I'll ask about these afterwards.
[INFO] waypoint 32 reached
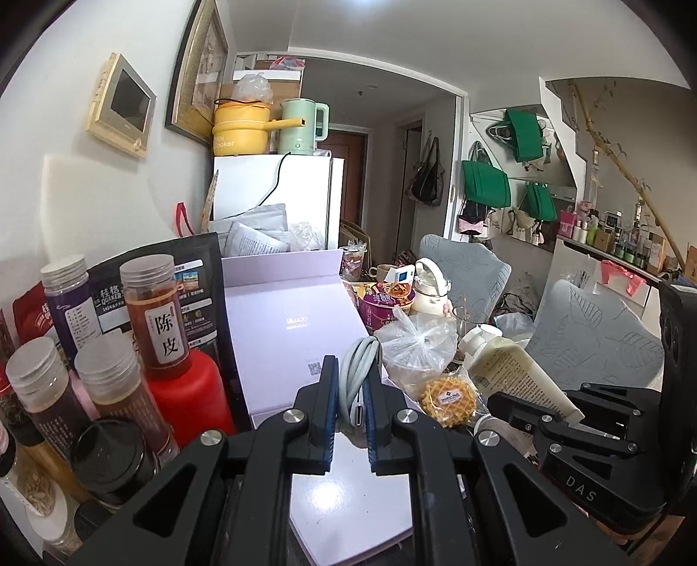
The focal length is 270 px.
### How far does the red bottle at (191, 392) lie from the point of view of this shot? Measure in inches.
Roughly 8.7 in.

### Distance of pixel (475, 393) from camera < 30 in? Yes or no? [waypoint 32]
Yes.

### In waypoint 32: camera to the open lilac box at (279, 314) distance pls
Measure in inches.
Roughly 16.7 in.

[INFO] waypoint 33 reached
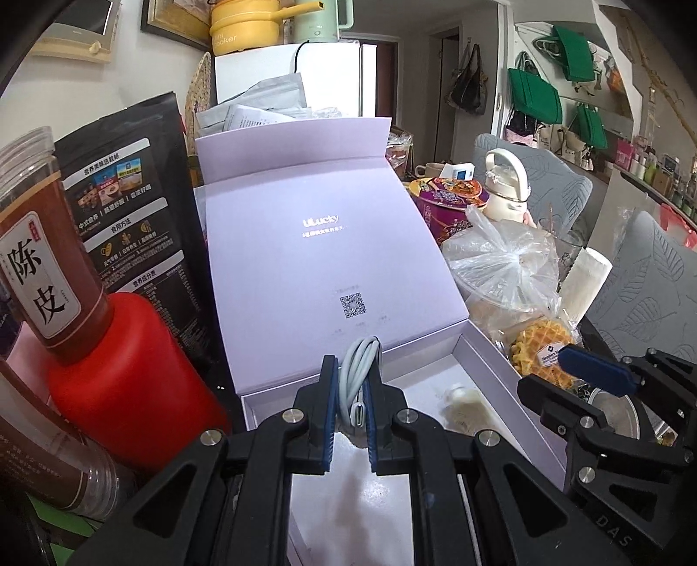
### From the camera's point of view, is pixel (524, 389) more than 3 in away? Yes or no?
Yes.

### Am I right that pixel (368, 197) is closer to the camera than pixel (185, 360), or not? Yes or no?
No.

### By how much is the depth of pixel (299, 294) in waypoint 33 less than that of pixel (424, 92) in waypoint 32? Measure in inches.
62.0 in.

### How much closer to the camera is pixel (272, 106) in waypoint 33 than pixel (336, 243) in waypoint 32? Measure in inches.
29.6 in.

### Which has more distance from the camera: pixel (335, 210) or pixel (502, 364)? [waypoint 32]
Pixel (335, 210).

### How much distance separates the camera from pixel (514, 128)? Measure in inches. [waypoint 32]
Roughly 61.6 in.

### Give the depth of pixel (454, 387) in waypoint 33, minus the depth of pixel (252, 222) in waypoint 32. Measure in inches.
-12.4 in.

